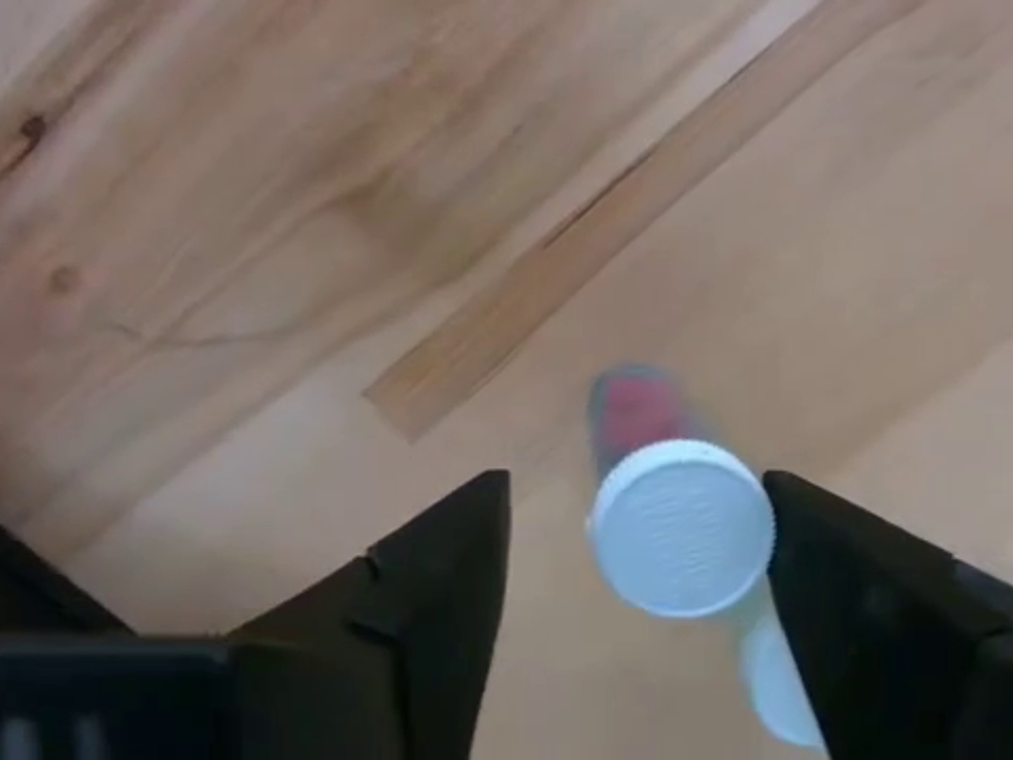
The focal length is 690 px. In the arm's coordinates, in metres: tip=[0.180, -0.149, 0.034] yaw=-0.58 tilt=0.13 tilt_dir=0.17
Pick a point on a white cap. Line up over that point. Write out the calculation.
White cap: at (680, 518)
Going straight down, the gripper lands at: (648, 504)
Gap right in the picture: about 0.004 m
Gap up in the picture: about 0.001 m
Picture right, in the arm's axes = (cos(yaw), sin(yaw)) = (cos(-0.58), sin(-0.58)) = (0.836, -0.548)
Picture up, in the arm's axes = (-sin(yaw), cos(yaw)) = (0.548, 0.836)
Move = gap right * picture right + gap up * picture up = 0.004 * (0.836, -0.548) + 0.001 * (0.548, 0.836) = (0.004, -0.001) m
New position = tip + move = (0.180, -0.149) + (0.004, -0.001) = (0.184, -0.150) m
Distance to move = sqrt(0.004^2 + (-0.001)^2) = 0.004 m
Lined up before the move (within 0.02 m)? 0.004 < 0.02, so yes
